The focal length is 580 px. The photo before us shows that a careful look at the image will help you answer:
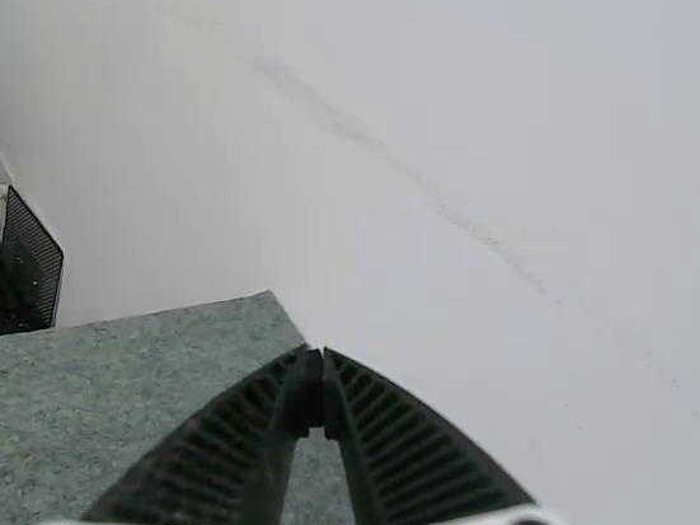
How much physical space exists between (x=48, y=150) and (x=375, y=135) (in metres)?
0.65

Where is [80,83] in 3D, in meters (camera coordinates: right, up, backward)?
(-0.347, 0.231, -0.752)

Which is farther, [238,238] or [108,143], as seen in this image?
[108,143]

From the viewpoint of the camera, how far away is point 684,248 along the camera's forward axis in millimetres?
288

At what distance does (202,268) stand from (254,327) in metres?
0.11

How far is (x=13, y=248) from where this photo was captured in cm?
105.1

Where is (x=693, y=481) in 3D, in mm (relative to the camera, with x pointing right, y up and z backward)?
(180, -115, -301)

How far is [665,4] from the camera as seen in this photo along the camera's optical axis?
0.906 feet

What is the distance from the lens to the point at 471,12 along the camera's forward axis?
13.76 inches

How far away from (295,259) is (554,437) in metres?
0.26

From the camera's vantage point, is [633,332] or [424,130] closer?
[633,332]

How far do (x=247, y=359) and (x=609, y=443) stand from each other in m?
0.31

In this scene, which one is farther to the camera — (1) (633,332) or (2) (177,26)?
(2) (177,26)

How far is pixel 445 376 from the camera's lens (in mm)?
407

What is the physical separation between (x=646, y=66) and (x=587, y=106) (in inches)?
1.31

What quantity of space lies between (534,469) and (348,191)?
9.26 inches

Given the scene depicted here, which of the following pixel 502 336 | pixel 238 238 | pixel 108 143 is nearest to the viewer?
pixel 502 336

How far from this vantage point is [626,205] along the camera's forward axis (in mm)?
303

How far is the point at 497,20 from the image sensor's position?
0.34 metres

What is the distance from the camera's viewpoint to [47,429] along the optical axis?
1.376ft

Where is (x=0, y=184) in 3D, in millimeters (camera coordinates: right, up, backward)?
(-619, 137, -1035)

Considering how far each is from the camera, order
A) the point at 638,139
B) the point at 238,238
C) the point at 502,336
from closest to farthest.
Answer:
the point at 638,139 < the point at 502,336 < the point at 238,238

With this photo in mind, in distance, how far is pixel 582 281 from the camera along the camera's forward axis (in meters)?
0.33
